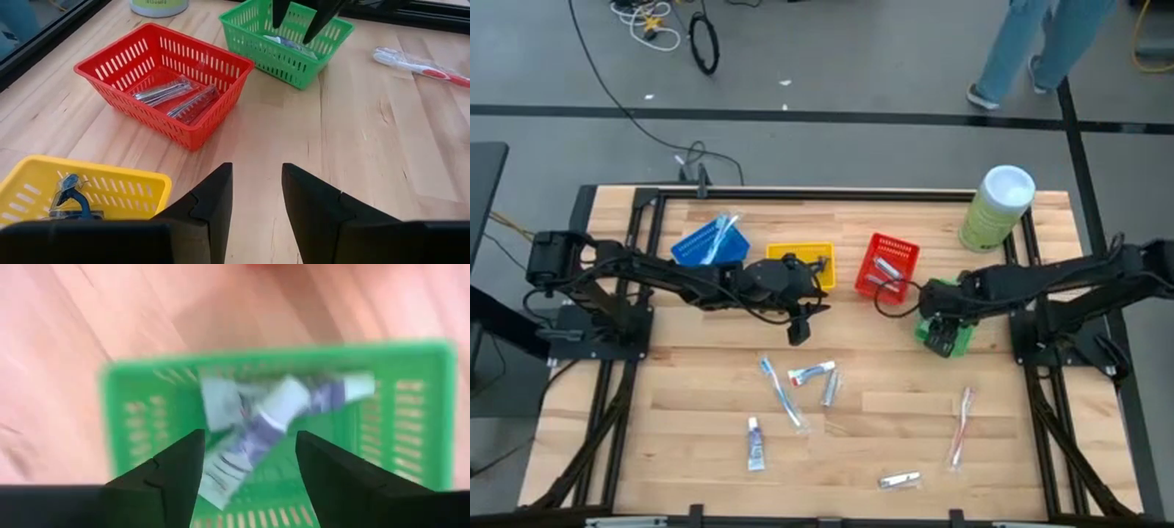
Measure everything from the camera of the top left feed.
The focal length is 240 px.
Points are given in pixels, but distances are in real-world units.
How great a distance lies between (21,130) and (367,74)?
1.444ft

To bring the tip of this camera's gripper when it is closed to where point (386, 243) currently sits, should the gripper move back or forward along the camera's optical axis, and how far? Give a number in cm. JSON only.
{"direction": "back", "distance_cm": 6.7}

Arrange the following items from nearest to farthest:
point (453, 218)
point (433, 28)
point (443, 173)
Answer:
point (453, 218) < point (443, 173) < point (433, 28)

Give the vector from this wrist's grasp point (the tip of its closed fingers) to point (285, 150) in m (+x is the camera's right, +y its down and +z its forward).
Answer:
(0.042, -0.001, 0.146)

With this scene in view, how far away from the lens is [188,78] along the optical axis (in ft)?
1.021

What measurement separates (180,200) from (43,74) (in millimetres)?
351

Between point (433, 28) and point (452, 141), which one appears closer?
point (452, 141)

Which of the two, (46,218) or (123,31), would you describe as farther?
(123,31)

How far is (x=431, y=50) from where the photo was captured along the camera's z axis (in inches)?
15.46

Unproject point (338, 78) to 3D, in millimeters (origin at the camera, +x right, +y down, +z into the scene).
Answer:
(144, -80, 336)

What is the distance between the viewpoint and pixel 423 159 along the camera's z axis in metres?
0.258

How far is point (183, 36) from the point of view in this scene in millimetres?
278

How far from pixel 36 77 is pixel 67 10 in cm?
14.2

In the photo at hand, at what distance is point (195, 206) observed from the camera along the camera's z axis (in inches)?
2.64

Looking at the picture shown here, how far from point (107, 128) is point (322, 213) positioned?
0.259m

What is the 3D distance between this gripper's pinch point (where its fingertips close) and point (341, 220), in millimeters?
54

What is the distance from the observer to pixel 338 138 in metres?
0.269

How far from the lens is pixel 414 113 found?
300mm

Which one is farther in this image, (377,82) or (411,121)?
(377,82)

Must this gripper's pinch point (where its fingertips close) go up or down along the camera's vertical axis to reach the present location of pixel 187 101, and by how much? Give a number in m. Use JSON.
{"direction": "up", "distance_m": 0.057}

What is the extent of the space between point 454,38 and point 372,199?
396mm

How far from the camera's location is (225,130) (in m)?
0.267

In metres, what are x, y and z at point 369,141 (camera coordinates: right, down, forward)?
(0.151, 0.008, 0.269)

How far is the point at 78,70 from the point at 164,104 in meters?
0.090

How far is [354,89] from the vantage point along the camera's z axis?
32.2cm

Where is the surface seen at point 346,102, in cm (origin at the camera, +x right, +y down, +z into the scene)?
(14.2, -4.0, 30.5)

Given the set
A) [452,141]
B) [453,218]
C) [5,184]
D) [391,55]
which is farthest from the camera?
[391,55]
